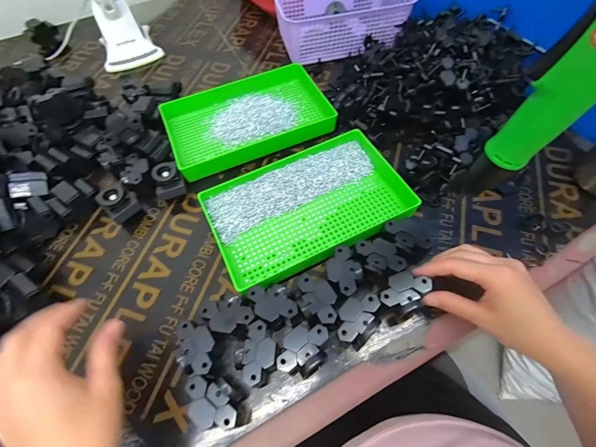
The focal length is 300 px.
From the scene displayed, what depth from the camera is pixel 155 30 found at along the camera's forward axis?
667 mm

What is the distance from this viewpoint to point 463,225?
0.394 m

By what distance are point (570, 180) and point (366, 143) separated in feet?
0.928

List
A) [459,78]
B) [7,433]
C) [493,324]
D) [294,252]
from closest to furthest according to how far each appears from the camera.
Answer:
1. [7,433]
2. [493,324]
3. [294,252]
4. [459,78]

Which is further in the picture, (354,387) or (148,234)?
(148,234)

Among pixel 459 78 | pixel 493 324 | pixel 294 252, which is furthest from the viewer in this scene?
pixel 459 78

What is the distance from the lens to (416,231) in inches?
13.71

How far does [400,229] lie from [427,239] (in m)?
0.032

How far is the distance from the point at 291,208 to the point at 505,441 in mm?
365

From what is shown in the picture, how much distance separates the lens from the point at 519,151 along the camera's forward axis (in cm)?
23.3

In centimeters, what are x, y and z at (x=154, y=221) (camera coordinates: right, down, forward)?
(-19.9, -0.2, 42.2)

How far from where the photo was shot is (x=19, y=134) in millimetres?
451

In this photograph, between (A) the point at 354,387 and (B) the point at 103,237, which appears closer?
(A) the point at 354,387

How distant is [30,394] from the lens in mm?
201

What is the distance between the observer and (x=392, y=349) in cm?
32.5

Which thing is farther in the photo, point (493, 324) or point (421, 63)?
point (421, 63)

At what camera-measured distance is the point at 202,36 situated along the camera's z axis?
25.14 inches

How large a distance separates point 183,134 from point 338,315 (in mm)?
369

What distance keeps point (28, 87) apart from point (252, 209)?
0.459 meters

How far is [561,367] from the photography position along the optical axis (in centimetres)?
27.1

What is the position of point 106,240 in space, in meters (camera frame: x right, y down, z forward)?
(-0.257, 0.022, 0.408)

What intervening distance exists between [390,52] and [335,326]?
448 millimetres

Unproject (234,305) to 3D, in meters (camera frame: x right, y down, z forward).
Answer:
(-0.067, 0.086, 0.321)
